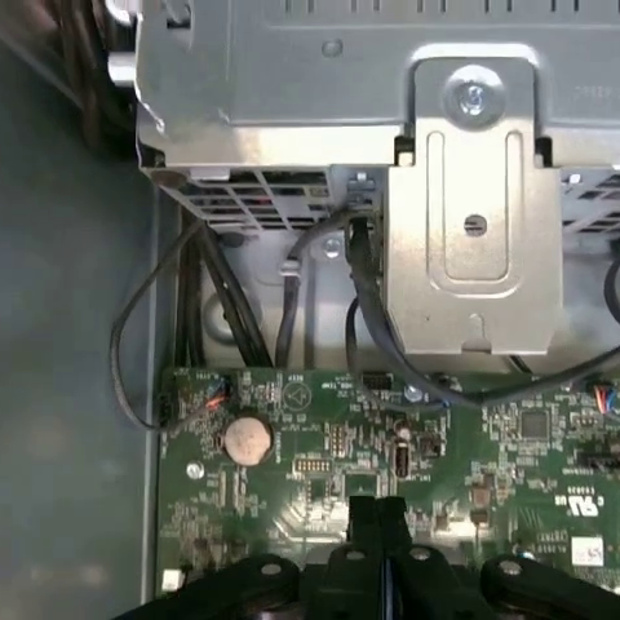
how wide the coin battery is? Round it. 2 centimetres
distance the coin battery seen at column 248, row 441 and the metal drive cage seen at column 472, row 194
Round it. 14 centimetres
